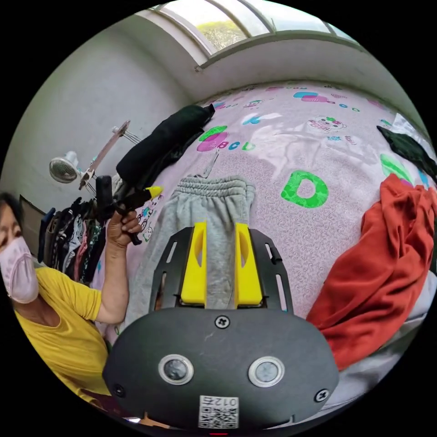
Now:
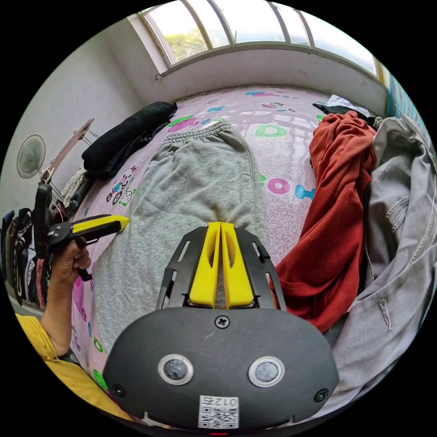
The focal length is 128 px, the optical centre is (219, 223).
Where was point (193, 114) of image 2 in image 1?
[228, 124]
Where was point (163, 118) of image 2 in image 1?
[195, 127]
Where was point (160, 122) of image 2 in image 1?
[192, 132]
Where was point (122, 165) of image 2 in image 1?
[153, 182]
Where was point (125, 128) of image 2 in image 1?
[154, 142]
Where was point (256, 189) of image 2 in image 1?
hidden
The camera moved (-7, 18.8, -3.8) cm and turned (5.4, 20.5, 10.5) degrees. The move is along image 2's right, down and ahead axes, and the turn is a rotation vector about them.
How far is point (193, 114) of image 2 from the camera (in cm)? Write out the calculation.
In image 1: (228, 124)
Lens distortion: too large to triangulate
Depth ≈ 50.4 cm
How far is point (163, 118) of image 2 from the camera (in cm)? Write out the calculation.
In image 1: (195, 127)
Lens distortion: too large to triangulate
Depth ≈ 51.3 cm
